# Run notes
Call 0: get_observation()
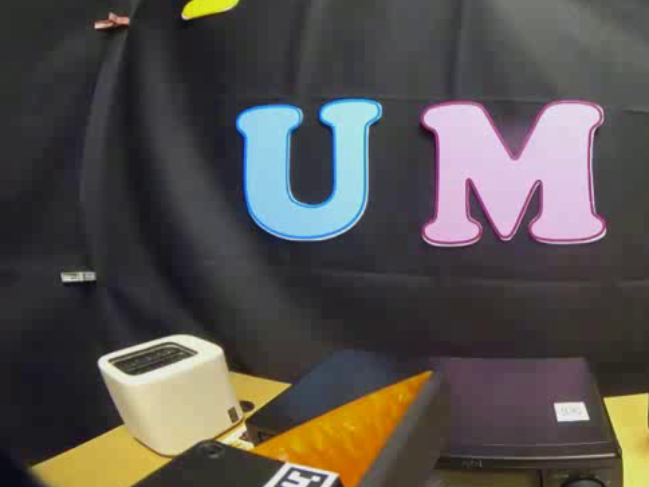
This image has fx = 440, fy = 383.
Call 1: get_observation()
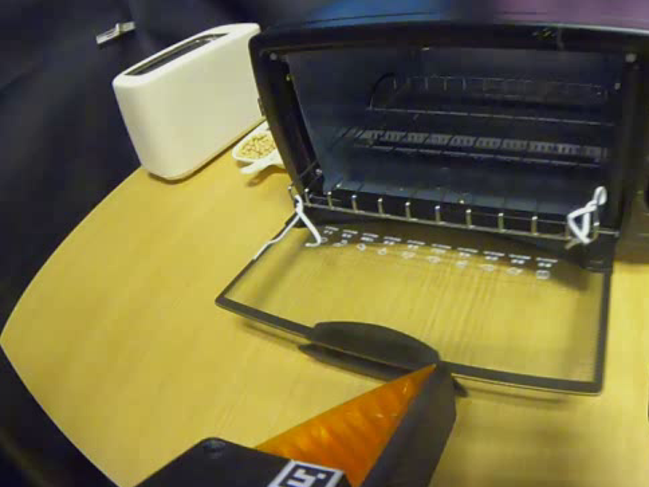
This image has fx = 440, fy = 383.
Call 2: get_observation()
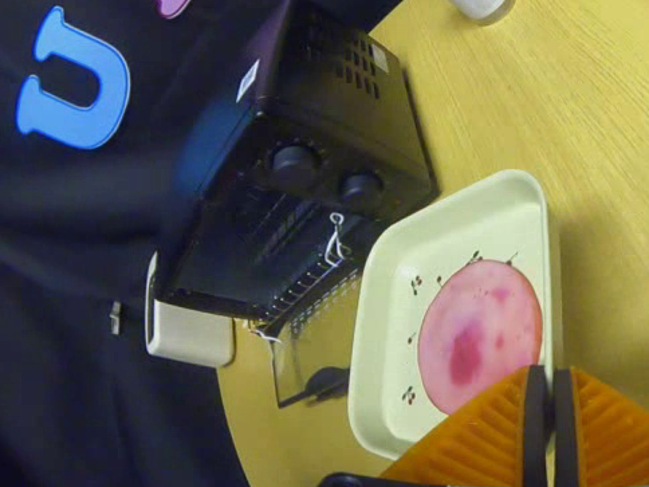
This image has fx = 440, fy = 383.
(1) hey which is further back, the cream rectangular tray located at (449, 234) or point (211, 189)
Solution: Point (211, 189)
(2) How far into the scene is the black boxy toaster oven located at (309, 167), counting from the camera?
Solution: ~337 mm
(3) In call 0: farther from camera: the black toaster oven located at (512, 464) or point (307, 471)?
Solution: The black toaster oven located at (512, 464)
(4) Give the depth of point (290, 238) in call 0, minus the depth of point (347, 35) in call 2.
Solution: 489 mm
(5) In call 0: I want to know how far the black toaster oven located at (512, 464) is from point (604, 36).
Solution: ~930 mm
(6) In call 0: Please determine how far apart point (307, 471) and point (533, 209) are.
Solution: ~799 mm
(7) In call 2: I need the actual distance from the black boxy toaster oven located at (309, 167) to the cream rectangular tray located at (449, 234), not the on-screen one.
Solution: ~141 mm
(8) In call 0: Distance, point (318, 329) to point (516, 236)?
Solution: ~466 mm
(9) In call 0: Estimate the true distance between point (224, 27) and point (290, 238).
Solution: ~623 mm
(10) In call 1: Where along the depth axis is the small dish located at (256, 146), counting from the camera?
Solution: ~544 mm
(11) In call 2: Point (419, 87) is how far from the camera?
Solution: ~478 mm
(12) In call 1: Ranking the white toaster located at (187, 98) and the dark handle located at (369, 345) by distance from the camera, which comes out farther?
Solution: The white toaster
